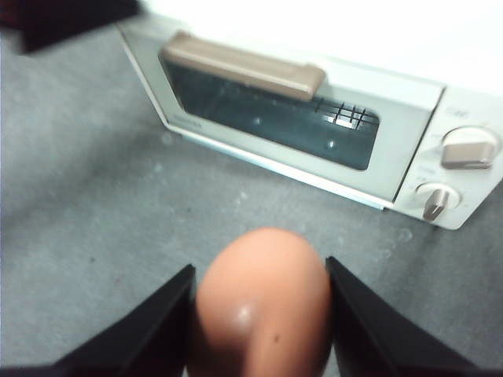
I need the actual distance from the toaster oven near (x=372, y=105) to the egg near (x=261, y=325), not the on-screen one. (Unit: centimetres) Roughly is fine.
around 23 cm
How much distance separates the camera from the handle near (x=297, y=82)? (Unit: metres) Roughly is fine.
around 0.25 m
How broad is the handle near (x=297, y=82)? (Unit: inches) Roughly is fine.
around 1 in
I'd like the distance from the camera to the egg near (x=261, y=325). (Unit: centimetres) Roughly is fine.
around 9 cm
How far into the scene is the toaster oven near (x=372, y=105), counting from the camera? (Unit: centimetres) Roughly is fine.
around 27 cm
